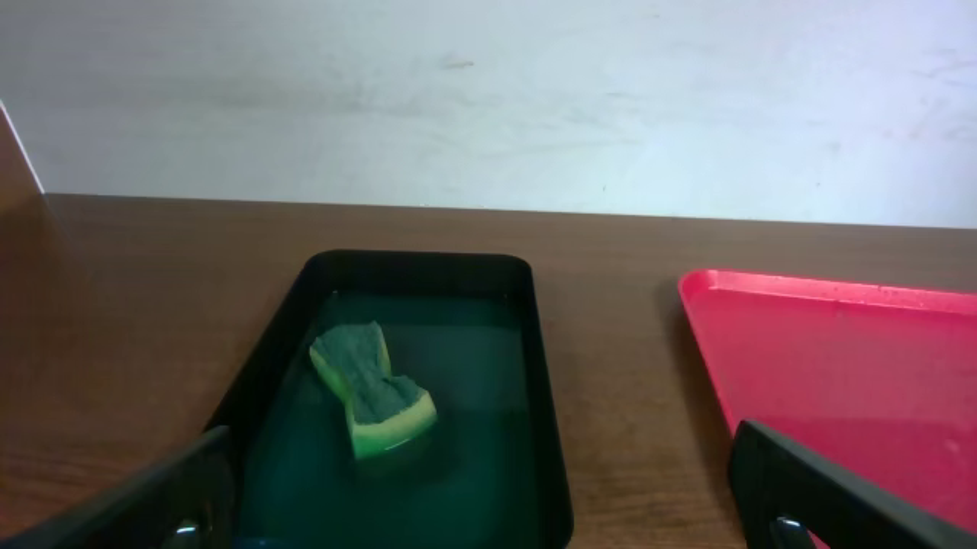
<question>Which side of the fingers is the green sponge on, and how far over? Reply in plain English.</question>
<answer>In the left-right direction, the green sponge is displaced from the claw by 0.056 m left.</answer>
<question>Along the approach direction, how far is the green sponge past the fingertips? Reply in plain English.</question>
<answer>The fingertips would come level with the green sponge after a forward move of 0.151 m.</answer>
